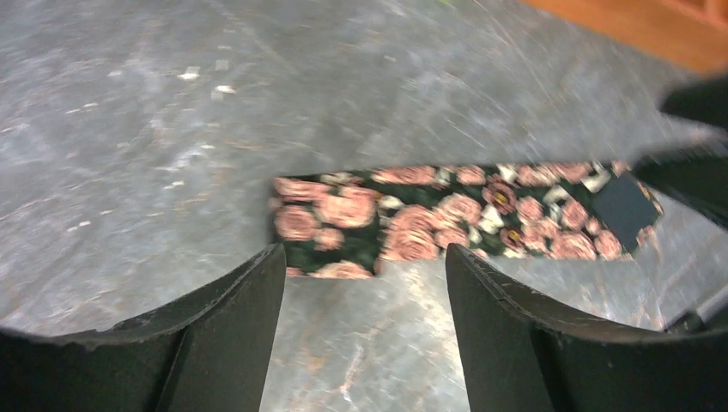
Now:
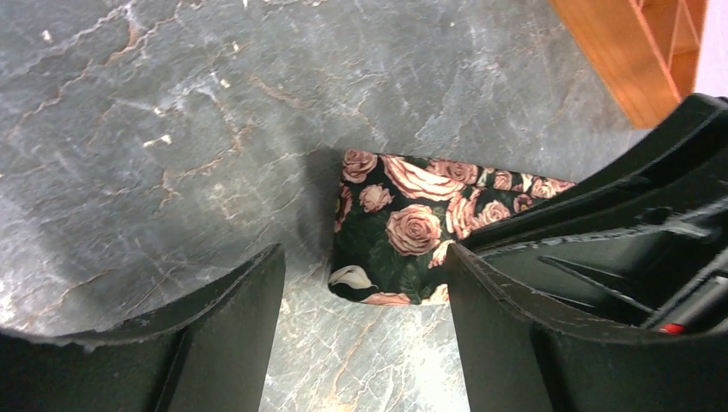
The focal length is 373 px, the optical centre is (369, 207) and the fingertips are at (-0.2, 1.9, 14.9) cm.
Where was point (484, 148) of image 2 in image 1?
[444, 149]
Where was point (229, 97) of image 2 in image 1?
[212, 153]
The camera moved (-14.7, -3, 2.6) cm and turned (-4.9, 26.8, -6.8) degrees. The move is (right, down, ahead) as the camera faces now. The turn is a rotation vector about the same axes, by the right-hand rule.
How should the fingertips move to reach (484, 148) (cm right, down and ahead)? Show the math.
Same point in image 1: (444, 149)
Lens distortion: small
Corrected for the turn = (444, 149) rotated by (4.9, -26.8, 6.8) degrees = (275, 113)
Disparity in x = 275 - 484 = -209 px
Pixels from centre = 275 - 369 = -94 px
Depth = (focal length · move right - pixels from centre · move ahead) / disparity = (373 · (-14.7) - (-94) · 2.6) / (-209) = (-5483.1 - (-244.4)) / (-209) = -5238.7 / (-209) = 25.1 cm
Right of the camera = (x - centre x) · depth / focal length = (484 - 369) · 25.1 / 373 = 7.7 cm
Down from the camera = (y - centre y) · depth / focal length = (148 - 207) · 25.1 / 373 = -4.0 cm
From the fingertips = (right, down, depth) - fingertips = (7.7, -4.0, 25.1) - (-0.2, 1.9, 14.9) = (7.9, -5.9, 10.2) cm
Between the fingers? no
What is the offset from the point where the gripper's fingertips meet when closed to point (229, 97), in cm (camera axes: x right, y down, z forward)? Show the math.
Same point in image 1: (212, 153)
Lens distortion: small
Corrected for the turn = (212, 153) rotated by (4.9, -26.8, 6.8) degrees = (-62, 49)
Disparity in x = -62 - 229 = -291 px
Pixels from centre = -62 - 369 = -431 px
Depth = (focal length · move right - pixels from centre · move ahead) / disparity = (373 · (-14.7) - (-431) · 2.6) / (-291) = (-5483.1 - (-1120.6)) / (-291) = -4362.5 / (-291) = 15.0 cm
Right of the camera = (x - centre x) · depth / focal length = (229 - 369) · 15.0 / 373 = -5.6 cm
Down from the camera = (y - centre y) · depth / focal length = (97 - 207) · 15.0 / 373 = -4.4 cm
From the fingertips = (right, down, depth) - fingertips = (-5.6, -4.4, 15.0) - (-0.2, 1.9, 14.9) = (-5.4, -6.3, 0.1) cm
Between the fingers? no
